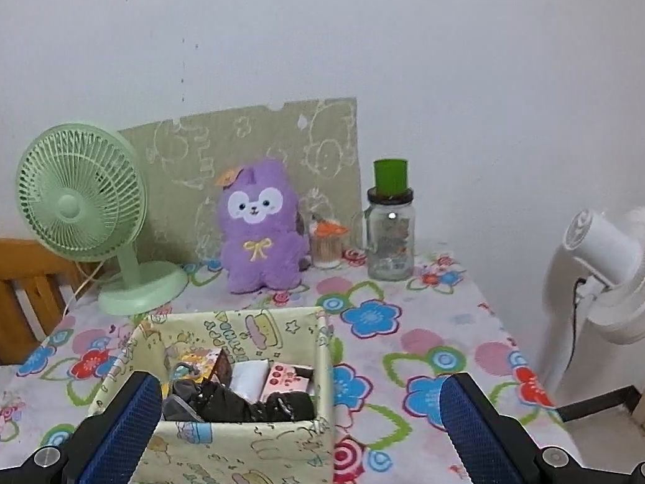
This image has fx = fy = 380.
In image terms, the vertical direction the purple plush must move to reach the cream cartoon-print box at column 245, row 456 is down.
Relative to the purple plush, the cream cartoon-print box at column 245, row 456 in camera depth is closer.
